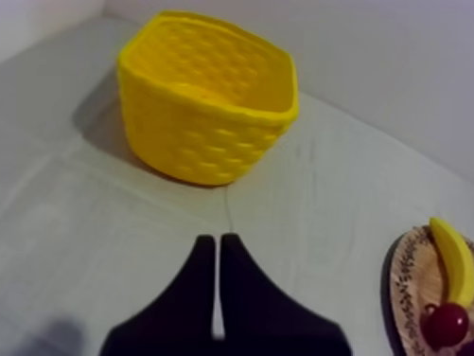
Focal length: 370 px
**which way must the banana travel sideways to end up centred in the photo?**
left

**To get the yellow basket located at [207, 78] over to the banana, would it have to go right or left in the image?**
right

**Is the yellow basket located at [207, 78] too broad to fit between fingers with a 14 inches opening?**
no

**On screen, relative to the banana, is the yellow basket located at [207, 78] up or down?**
up

